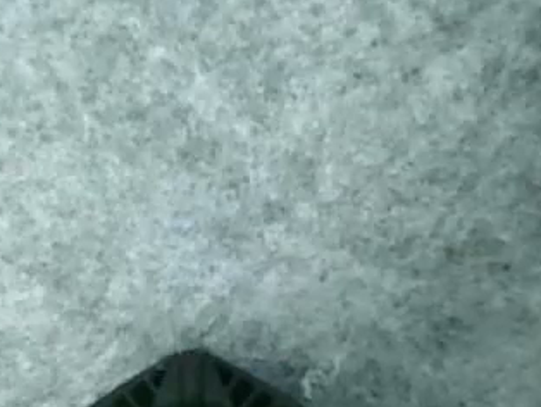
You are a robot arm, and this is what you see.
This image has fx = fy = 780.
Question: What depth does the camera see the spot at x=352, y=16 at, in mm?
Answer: 134 mm.

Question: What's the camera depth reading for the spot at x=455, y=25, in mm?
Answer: 135 mm.

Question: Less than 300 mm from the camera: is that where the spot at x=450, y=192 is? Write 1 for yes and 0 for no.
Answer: 1

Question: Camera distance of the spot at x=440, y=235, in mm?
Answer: 139 mm.

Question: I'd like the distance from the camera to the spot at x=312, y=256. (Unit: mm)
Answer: 138 mm.

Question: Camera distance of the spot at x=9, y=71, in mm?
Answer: 129 mm.

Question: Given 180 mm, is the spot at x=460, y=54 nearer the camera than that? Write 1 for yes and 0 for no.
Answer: 1

